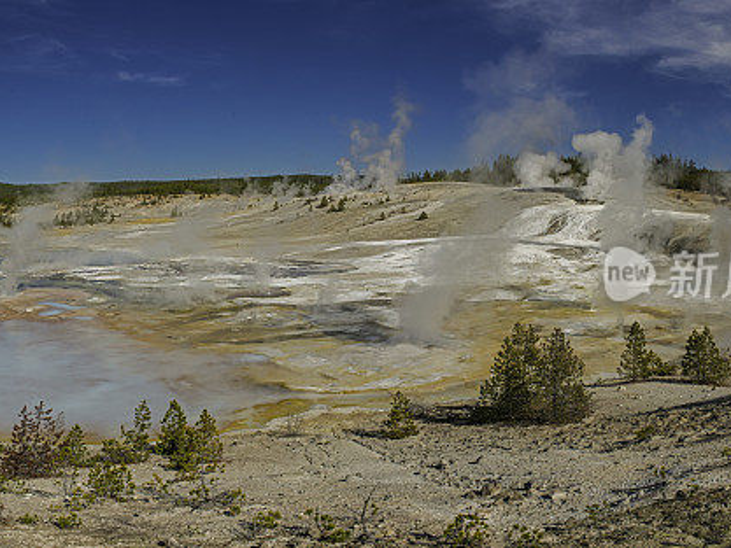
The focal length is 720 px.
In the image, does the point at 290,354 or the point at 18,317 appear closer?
the point at 290,354

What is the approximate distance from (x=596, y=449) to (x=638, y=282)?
30.8 m

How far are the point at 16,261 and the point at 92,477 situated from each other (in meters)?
49.1

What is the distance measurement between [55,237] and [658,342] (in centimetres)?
6097

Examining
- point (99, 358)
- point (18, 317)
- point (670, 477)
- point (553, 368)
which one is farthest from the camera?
point (18, 317)

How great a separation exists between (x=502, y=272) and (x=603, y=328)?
14219 mm

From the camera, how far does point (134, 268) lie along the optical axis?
48.0m

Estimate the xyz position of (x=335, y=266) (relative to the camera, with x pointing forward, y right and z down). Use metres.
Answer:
(46.36, -1.99, -0.45)

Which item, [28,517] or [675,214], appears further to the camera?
[675,214]

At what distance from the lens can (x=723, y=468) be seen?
9799 millimetres

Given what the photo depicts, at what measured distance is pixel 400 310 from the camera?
103ft

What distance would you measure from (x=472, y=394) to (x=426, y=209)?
44225 millimetres

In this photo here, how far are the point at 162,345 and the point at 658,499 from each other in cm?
1957

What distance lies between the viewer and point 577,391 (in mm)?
15189

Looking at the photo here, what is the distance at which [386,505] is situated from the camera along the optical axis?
9.51 m

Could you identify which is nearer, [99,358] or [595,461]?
[595,461]

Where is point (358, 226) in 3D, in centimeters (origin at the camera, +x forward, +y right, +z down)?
(6123, -71, -398)

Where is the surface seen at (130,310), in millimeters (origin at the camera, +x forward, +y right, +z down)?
(33091, -11048, 1732)

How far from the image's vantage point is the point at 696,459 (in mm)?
10562

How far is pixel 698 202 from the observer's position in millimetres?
66416

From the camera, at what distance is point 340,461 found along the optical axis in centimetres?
1258

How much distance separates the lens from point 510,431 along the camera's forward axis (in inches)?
577

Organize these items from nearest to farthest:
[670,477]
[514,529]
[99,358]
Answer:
1. [514,529]
2. [670,477]
3. [99,358]
